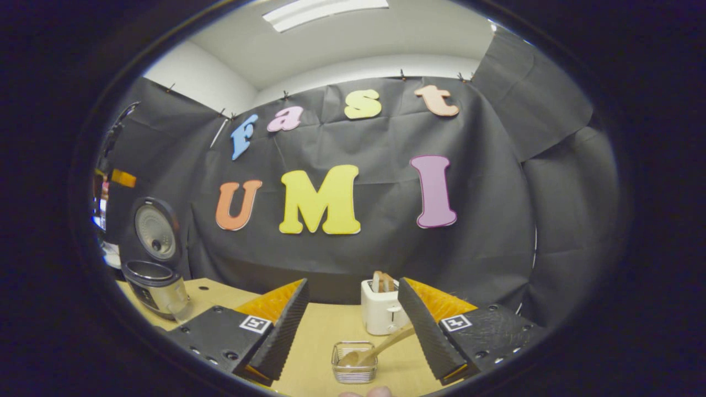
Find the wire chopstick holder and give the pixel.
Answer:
(355, 362)

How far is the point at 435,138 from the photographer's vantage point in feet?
2.13

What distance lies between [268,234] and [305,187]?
288 millimetres

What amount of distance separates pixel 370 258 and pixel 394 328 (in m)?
0.30

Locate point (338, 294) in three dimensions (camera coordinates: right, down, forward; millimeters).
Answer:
(-46, 356, 650)

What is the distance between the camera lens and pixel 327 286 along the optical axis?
25.81 inches

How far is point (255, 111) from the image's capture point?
3.306ft

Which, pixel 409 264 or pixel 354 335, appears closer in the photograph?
pixel 354 335

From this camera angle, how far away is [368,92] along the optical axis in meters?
0.80

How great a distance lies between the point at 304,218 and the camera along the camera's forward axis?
2.352 ft

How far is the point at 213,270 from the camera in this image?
796mm

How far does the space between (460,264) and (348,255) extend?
428 millimetres

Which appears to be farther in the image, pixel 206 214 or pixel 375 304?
pixel 206 214

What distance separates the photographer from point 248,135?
0.94 metres

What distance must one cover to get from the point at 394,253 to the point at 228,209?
2.831 feet

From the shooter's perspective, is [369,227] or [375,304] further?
[369,227]

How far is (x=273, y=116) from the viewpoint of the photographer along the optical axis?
0.93 meters

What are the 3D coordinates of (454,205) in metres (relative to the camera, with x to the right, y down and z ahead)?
(0.382, -0.038, 0.585)

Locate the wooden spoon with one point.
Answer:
(380, 349)
